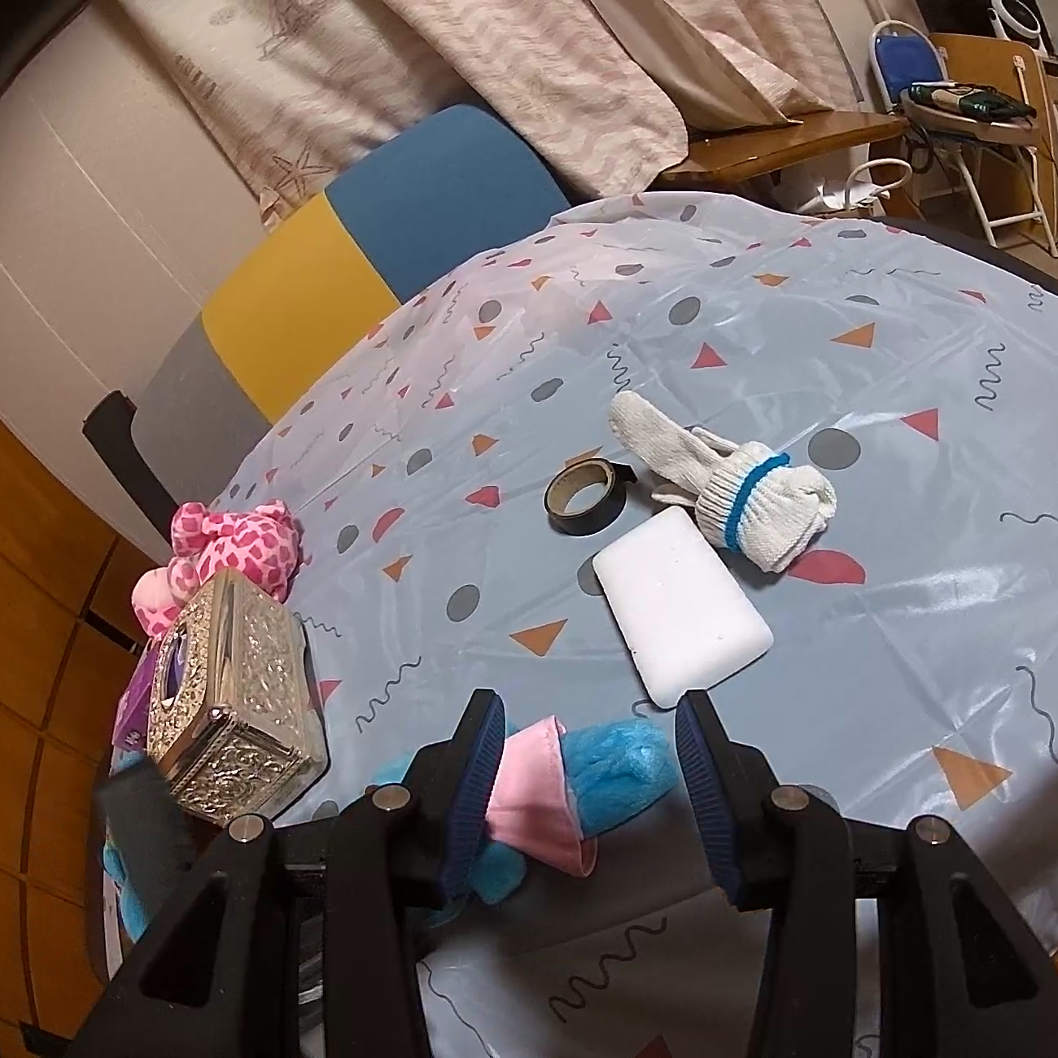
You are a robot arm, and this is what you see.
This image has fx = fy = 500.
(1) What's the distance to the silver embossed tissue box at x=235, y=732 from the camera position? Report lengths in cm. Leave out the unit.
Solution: 23
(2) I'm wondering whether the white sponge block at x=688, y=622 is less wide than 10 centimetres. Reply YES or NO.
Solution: YES
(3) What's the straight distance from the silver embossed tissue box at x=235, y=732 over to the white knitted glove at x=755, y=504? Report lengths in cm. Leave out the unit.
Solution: 31
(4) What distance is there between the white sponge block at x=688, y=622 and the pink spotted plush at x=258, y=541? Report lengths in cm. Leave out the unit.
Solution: 40
